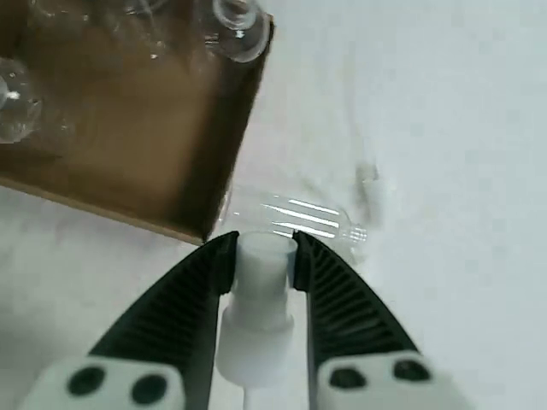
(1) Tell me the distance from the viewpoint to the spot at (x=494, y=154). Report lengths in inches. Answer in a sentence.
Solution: The camera sees the spot at (x=494, y=154) at a depth of 14.4 inches.
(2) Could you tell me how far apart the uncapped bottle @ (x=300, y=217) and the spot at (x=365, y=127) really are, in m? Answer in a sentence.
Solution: Measured in 3D, the distance from the uncapped bottle @ (x=300, y=217) to the spot at (x=365, y=127) is 0.097 metres.
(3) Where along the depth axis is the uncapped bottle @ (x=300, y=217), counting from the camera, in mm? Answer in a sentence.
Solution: From the viewpoint of this photo, the uncapped bottle @ (x=300, y=217) is 316 millimetres away.
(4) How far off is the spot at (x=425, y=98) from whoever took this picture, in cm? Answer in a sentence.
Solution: Measured from the camera, the spot at (x=425, y=98) is 34.7 centimetres away.
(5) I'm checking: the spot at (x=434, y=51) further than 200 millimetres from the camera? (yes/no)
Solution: yes
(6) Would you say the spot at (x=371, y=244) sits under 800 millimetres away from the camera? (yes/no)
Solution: yes
